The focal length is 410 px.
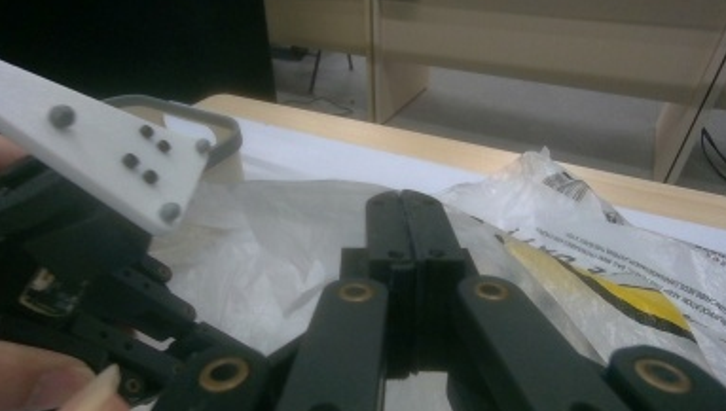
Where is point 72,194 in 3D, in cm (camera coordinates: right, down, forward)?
(-8.4, -0.3, 11.8)

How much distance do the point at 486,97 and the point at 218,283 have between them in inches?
86.42

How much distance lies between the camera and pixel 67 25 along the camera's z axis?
1.05m

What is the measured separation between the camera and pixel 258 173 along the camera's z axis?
1.529 feet

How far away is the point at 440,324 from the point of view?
0.08 meters

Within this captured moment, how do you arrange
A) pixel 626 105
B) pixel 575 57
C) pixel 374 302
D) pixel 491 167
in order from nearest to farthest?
pixel 374 302, pixel 491 167, pixel 575 57, pixel 626 105

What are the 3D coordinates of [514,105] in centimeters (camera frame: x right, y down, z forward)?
(81.1, -53.7, 218.5)

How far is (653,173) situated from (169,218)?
1.96m

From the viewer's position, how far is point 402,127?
6.615 ft

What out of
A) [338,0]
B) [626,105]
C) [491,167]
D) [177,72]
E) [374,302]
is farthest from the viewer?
[626,105]

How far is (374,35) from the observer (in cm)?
172.7

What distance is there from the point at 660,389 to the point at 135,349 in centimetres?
16.6

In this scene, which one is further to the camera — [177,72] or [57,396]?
[177,72]

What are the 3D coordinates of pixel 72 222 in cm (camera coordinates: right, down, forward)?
(-8.6, 0.5, 12.1)

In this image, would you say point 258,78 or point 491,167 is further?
point 258,78

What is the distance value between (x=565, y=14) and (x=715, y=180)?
87.1 centimetres

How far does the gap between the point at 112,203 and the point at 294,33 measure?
1.99m

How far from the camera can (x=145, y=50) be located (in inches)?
45.17

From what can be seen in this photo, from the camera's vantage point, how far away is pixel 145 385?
157 mm

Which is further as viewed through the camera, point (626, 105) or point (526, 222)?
point (626, 105)

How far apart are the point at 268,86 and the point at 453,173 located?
1216mm

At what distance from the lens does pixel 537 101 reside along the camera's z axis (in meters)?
2.21

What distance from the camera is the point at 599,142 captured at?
184.7 cm
